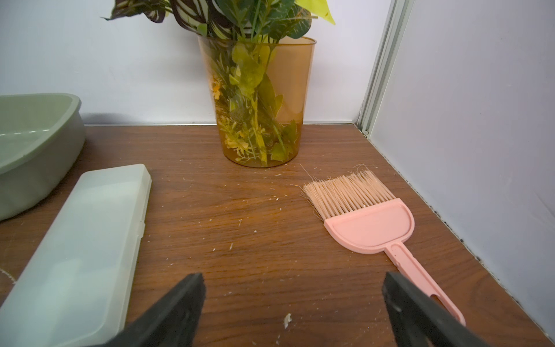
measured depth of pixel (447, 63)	29.7 centimeters
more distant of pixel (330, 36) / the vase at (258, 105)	pixel (330, 36)
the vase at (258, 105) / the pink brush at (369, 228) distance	20.9 centimeters
